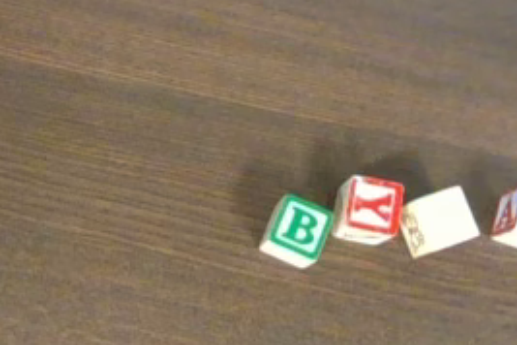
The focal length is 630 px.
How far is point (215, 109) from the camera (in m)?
0.39
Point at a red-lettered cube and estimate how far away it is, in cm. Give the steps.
Location: (366, 200)
Edges: (336, 205), (399, 216)
Apparent span = sqrt((399 - 336)^2 + (216 - 205)^2) = 64 px
Real span ≈ 3.5 cm
Distance = focal length * real span / apparent span = 630 * 3.5 / 64 = 34.5 cm
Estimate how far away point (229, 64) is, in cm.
39.7
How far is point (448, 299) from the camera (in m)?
0.38
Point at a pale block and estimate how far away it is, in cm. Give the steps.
Location: (438, 223)
Edges: (403, 234), (468, 210)
Apparent span = sqrt((468 - 403)^2 + (234 - 210)^2) = 69 px
Real span ≈ 3.7 cm
Distance = focal length * real span / apparent span = 630 * 3.7 / 69 = 33.8 cm
